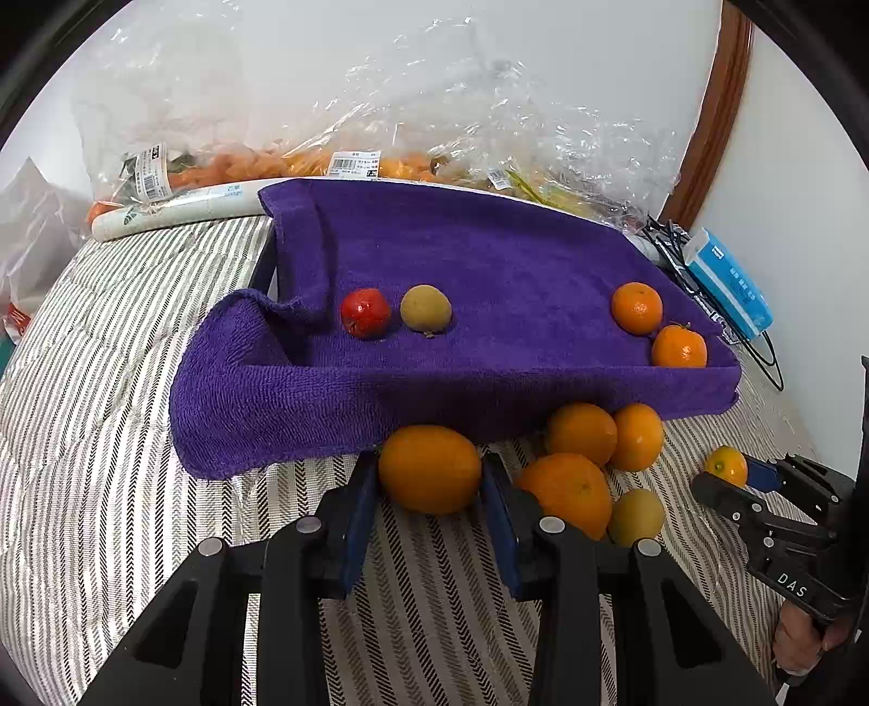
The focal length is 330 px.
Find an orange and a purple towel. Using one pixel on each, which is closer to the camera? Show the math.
Orange: pixel (429, 470), depth ≈ 10.5 cm
Purple towel: pixel (489, 283), depth ≈ 22.2 cm
Comparison: 10.5 < 22.2
Closer: orange
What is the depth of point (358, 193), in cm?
23.2
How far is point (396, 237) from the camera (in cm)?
24.0
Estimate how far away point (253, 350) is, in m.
0.109
